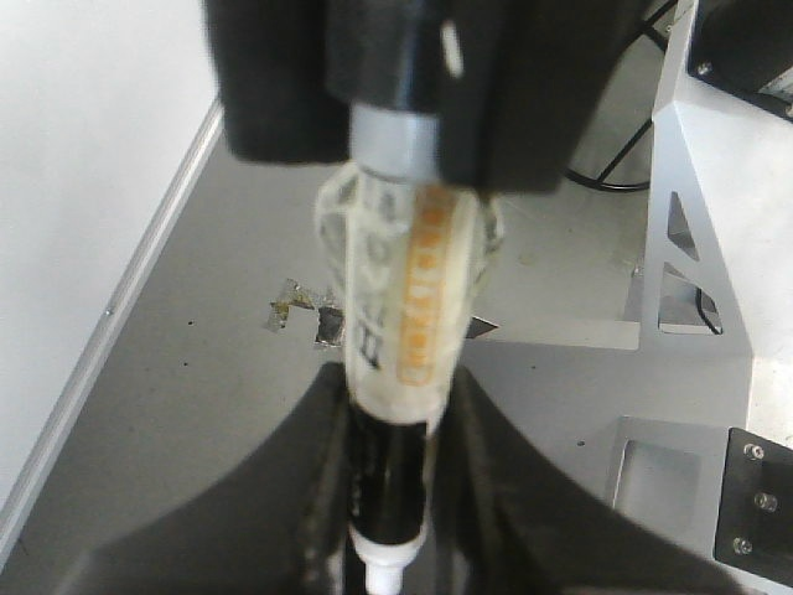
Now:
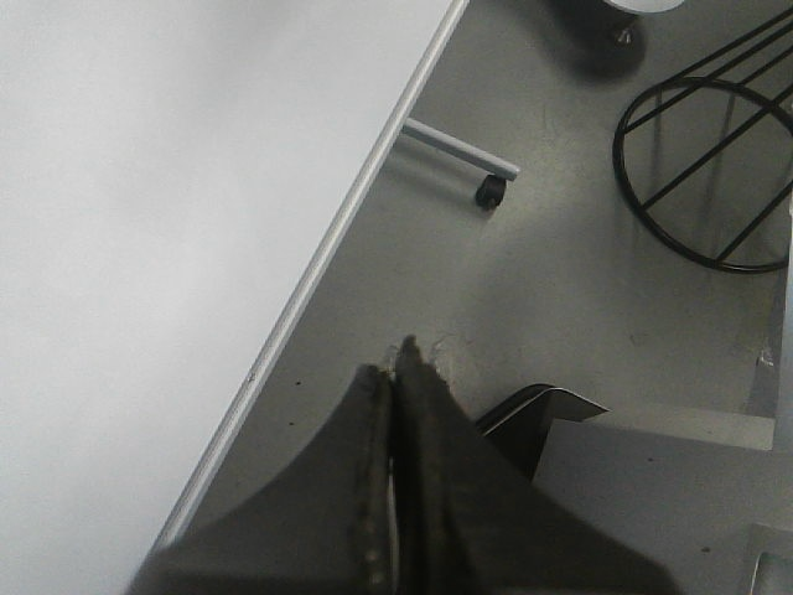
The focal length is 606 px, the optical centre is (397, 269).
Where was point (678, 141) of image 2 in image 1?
hidden
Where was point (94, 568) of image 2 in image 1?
out of view
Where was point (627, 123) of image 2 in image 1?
hidden
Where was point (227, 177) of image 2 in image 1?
[56, 84]
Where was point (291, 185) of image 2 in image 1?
[140, 95]
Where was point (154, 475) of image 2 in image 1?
[3, 420]
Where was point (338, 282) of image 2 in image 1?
[227, 215]
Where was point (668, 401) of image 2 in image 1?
[554, 314]
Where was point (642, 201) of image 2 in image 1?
hidden
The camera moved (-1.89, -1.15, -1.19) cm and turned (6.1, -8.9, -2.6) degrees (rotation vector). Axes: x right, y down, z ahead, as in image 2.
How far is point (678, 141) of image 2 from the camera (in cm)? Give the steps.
Match in image 1: hidden, so can't triangulate
Estimated depth ≈ 137.5 cm
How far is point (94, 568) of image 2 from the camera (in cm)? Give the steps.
Match in image 1: out of view, so can't triangulate
Estimated depth ≈ 32.1 cm
